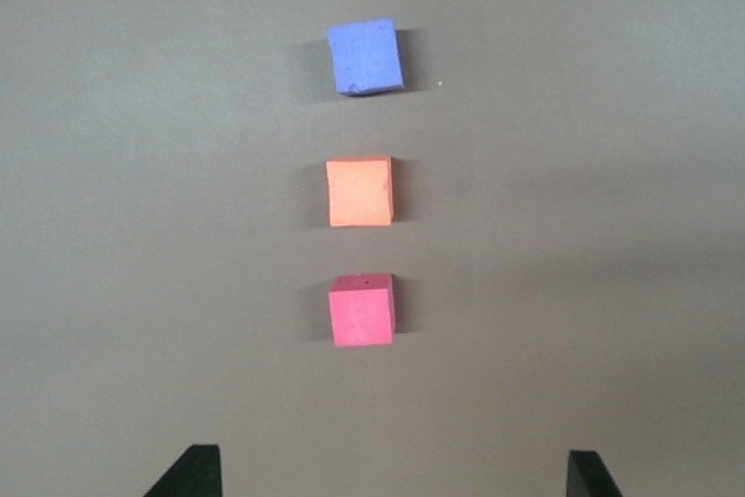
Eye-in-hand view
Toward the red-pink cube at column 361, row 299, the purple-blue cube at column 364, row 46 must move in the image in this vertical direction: down.
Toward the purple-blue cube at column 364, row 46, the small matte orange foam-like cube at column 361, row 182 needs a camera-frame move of 6 mm to the right, 121 mm up and 27 mm back.
